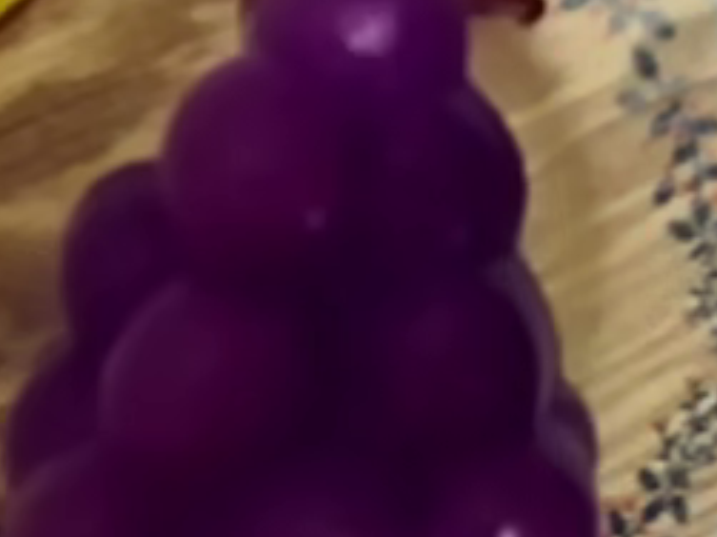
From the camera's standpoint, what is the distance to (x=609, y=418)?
28.6 cm

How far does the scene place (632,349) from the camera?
28.4 cm

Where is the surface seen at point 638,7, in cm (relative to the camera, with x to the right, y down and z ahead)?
(7.2, -6.7, 27.1)

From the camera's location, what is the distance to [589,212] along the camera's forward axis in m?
0.282

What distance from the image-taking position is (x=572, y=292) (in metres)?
0.286

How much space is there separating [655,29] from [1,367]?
19.5 centimetres

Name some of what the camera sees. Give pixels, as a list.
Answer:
- grapes [332, 444]

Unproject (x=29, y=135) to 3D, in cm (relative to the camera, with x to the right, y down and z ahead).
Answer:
(-8.6, -3.6, 28.2)

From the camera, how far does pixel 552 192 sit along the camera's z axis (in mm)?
284

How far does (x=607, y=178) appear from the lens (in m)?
0.280

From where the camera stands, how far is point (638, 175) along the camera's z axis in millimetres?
279

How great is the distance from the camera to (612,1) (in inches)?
10.68
